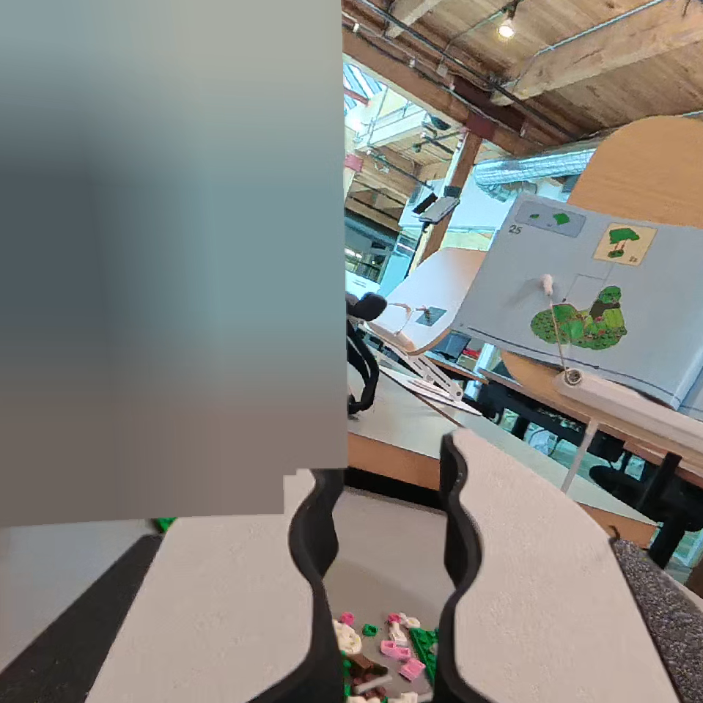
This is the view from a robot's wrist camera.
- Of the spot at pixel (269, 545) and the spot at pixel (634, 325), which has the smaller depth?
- The spot at pixel (269, 545) is in front.
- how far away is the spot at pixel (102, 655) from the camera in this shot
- 68 millimetres from the camera.
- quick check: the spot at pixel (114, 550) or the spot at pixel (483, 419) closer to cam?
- The spot at pixel (114, 550), I think.
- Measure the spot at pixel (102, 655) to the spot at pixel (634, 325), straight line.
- Just about 425 millimetres.
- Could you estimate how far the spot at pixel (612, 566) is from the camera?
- Roughly 80 millimetres from the viewpoint.
